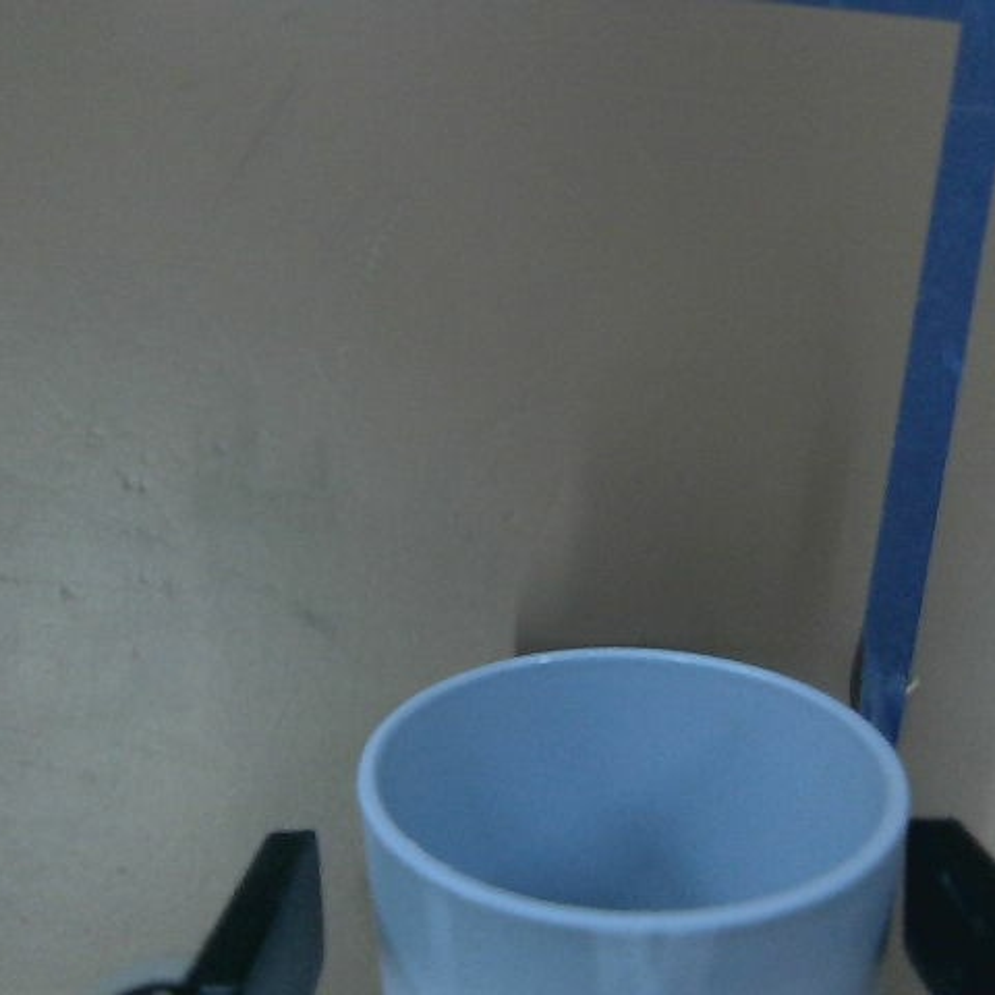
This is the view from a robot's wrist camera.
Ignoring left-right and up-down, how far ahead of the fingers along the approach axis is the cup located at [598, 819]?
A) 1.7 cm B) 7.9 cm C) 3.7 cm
A)
